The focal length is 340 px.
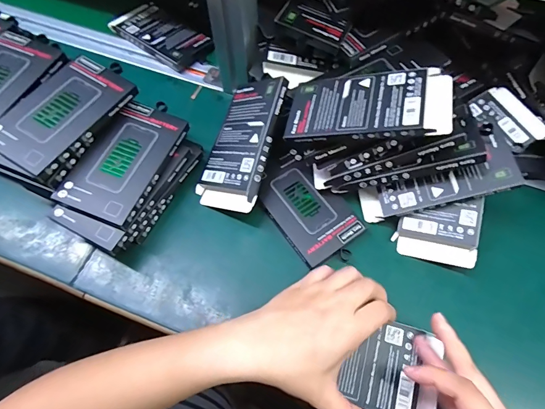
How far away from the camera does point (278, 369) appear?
10.62 inches

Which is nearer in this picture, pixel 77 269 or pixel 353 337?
pixel 353 337

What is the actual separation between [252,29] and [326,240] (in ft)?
0.830

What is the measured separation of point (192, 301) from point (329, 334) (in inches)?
5.73

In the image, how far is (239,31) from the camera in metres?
0.378

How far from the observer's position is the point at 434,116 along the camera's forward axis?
0.296 meters

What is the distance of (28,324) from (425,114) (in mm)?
796

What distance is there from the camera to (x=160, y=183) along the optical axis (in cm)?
36.2

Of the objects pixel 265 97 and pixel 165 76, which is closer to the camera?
pixel 265 97

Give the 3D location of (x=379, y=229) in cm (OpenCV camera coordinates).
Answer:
(11.8, 2.7, 37.3)

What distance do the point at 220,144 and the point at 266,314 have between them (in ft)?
0.667

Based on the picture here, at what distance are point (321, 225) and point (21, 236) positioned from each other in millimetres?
323

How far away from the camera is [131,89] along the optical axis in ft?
1.206

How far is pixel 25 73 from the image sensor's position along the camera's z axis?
0.374 meters

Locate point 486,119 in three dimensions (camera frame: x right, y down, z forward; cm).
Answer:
(23.8, -9.4, 37.1)

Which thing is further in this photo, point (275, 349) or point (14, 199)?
point (14, 199)

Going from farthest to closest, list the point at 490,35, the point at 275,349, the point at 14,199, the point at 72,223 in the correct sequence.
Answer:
the point at 14,199, the point at 490,35, the point at 72,223, the point at 275,349

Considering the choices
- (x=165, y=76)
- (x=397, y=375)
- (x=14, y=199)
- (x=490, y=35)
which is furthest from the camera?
(x=14, y=199)

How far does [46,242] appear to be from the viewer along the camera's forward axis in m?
0.378

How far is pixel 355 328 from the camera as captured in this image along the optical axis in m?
0.281

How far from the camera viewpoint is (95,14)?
2.823 ft

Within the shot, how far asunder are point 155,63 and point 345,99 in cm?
30.4

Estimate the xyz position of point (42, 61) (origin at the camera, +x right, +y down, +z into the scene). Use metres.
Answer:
(-0.250, -0.156, 0.383)
